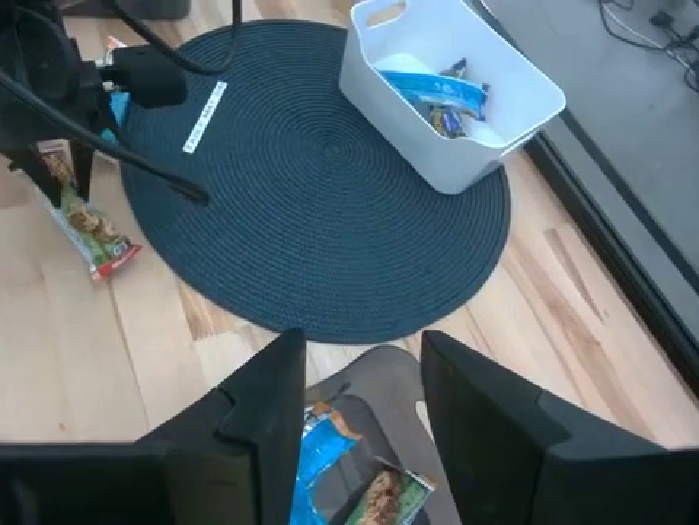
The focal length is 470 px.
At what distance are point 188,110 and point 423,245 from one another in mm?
253

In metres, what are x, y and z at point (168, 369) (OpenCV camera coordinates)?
(-0.128, 0.075, 0.325)

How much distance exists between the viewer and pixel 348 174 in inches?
17.89

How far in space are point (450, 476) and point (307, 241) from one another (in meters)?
0.327

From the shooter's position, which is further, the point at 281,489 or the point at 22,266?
the point at 22,266

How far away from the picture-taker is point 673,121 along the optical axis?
2310 mm

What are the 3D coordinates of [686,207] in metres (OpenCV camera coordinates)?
(1.382, -0.224, 2.017)

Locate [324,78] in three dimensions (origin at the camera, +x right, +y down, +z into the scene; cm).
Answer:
(-2.8, -19.8, 51.0)

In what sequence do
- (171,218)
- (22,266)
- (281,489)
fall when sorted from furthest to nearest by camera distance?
(171,218) > (22,266) > (281,489)

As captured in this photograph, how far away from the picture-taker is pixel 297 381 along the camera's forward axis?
0.086 m

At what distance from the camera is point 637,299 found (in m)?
0.478

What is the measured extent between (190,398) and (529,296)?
0.311 meters

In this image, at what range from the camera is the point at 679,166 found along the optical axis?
7.038 ft

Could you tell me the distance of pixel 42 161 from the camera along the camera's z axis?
0.315 m

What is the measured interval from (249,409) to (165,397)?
0.928 ft

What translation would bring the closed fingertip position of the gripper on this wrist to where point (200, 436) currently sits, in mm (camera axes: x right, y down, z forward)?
(-23, 3, -51)

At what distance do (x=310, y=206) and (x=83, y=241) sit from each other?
0.611 feet

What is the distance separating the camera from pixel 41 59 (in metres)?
0.243

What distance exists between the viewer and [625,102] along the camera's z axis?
228.6cm

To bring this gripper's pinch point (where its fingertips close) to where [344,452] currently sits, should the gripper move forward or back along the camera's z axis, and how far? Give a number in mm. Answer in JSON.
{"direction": "forward", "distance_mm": 201}

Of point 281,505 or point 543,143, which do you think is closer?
point 281,505

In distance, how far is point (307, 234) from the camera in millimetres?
410

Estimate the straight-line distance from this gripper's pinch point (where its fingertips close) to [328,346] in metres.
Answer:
0.264

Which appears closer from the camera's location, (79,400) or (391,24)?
(79,400)

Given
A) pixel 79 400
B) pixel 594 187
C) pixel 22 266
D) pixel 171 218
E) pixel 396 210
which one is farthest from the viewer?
pixel 594 187

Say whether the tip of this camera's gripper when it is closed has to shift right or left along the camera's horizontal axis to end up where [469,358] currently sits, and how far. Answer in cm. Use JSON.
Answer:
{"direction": "right", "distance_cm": 1.8}

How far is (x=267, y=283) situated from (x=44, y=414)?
0.176 meters
